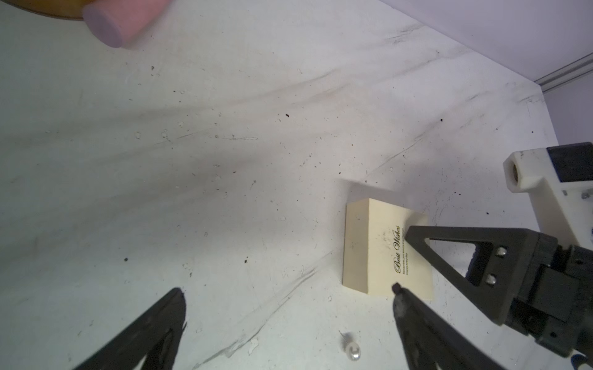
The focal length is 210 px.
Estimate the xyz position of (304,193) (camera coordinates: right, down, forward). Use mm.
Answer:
(12, 10, 214)

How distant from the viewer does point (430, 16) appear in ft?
1.300

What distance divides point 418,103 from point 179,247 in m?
0.363

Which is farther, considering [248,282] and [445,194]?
[445,194]

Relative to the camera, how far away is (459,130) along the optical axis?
0.347 m

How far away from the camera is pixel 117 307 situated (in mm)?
143

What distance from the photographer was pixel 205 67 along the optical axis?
0.674 feet

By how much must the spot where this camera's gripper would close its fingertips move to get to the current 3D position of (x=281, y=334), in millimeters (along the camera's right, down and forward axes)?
(-9, 71, 81)

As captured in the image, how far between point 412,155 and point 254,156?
0.222 m

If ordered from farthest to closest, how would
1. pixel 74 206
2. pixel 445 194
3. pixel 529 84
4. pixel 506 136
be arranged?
pixel 529 84 → pixel 506 136 → pixel 445 194 → pixel 74 206

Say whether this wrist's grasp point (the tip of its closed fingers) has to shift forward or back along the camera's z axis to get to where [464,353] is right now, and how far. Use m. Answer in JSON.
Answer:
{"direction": "back", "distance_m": 0.033}

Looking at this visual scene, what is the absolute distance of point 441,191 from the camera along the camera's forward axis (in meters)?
0.296

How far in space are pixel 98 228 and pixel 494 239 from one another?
0.293 metres

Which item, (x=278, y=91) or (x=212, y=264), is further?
(x=278, y=91)

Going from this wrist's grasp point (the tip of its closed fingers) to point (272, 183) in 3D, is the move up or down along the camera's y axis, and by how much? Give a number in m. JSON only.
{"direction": "up", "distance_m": 0.049}

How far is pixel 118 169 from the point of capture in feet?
0.526

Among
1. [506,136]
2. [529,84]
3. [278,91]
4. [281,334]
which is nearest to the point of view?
[281,334]

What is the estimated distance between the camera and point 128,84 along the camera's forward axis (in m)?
0.176

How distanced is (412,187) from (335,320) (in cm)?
18.3

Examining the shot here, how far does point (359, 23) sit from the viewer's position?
31.1cm

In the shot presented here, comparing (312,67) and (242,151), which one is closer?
(242,151)

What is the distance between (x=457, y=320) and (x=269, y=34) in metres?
0.392

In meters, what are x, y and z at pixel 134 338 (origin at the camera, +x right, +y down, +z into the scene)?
(-0.048, 0.045, 0.063)

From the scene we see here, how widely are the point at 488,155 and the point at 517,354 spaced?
277 millimetres

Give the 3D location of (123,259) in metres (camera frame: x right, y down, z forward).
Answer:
(-0.121, 0.052, 0.149)

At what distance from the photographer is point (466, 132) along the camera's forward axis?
1.164 ft

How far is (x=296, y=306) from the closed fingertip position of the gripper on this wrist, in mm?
105
